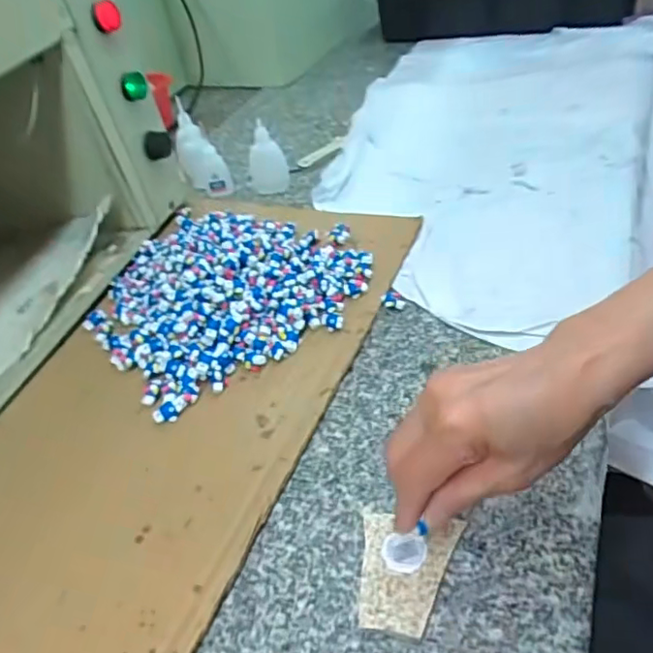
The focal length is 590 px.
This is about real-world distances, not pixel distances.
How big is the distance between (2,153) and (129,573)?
471 millimetres

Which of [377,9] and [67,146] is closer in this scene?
[67,146]

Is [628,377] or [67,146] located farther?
[67,146]

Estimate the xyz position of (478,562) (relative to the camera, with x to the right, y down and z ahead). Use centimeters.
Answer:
(9.0, 14.0, 34.9)

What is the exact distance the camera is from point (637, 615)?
16.07 inches

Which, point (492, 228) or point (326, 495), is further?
point (492, 228)

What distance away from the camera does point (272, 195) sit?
74.8 centimetres

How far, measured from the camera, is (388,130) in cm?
77.5

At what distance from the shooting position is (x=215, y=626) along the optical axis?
1.126ft

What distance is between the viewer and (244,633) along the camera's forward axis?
33.8cm

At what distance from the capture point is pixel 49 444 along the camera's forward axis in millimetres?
466

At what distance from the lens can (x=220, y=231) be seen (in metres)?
0.591

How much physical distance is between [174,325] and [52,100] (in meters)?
0.279

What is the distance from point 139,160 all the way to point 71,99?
0.290 feet

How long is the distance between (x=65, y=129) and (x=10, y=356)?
0.245 m

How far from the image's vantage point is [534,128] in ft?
2.380

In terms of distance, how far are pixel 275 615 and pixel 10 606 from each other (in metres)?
0.171

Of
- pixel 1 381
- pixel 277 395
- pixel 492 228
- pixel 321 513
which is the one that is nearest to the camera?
pixel 321 513

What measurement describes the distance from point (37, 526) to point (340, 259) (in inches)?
13.39

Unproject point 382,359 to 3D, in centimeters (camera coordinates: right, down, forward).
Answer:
(4.6, 2.8, 48.6)

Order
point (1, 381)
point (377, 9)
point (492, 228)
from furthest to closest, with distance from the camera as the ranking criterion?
point (377, 9), point (492, 228), point (1, 381)

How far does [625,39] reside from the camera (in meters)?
0.886

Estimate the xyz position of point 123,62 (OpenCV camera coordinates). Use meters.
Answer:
(-0.213, -0.277, 0.615)
